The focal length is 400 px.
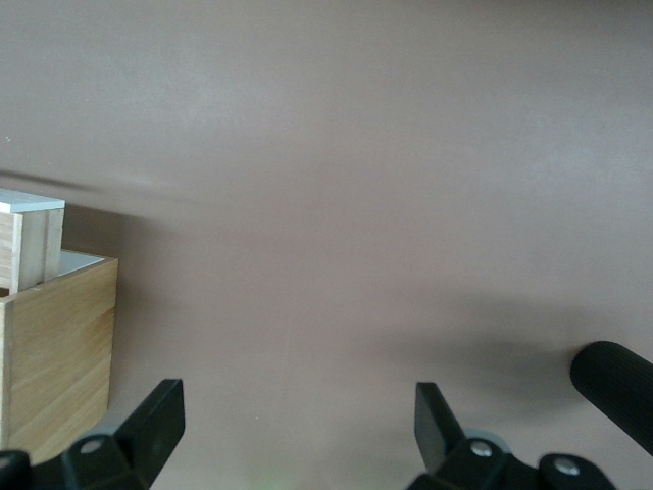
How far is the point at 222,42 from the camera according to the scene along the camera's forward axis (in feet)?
1.694

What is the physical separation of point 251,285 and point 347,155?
0.232 meters

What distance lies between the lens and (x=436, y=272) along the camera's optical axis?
0.574 m

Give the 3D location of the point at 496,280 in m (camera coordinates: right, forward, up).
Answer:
(0.244, 0.575, -0.049)

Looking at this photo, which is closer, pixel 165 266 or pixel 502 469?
pixel 502 469

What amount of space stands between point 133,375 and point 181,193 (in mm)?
296

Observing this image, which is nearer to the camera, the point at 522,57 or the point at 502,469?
the point at 502,469

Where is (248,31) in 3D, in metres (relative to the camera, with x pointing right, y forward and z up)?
(-0.106, 0.513, 0.282)

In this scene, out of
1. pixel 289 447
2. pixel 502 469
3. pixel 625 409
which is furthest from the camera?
pixel 289 447

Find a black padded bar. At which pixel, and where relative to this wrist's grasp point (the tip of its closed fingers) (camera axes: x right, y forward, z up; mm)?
[612,394], offset (383, 350, -135)

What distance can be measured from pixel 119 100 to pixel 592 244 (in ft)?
2.270

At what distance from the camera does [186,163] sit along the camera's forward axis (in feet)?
1.792

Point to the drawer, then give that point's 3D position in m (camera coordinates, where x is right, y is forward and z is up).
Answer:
(31, 245), at (-0.312, 0.410, 0.001)

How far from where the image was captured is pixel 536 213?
1.826ft

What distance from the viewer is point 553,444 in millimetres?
625

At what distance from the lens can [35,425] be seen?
448 mm

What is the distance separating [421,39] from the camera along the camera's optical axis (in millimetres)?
514

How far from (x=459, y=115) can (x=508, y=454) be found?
0.503 meters

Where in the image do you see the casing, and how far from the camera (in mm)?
[57,348], 466 mm

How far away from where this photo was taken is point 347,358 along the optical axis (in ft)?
1.971
